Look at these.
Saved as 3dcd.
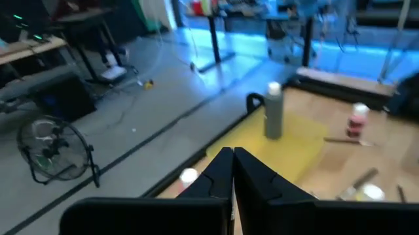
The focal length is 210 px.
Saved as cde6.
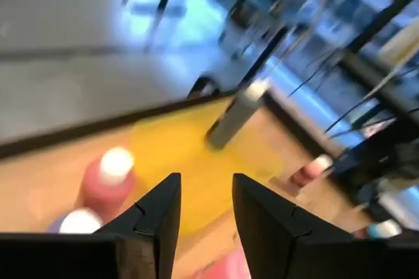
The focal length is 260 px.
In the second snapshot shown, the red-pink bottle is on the left.
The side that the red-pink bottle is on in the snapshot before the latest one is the right.
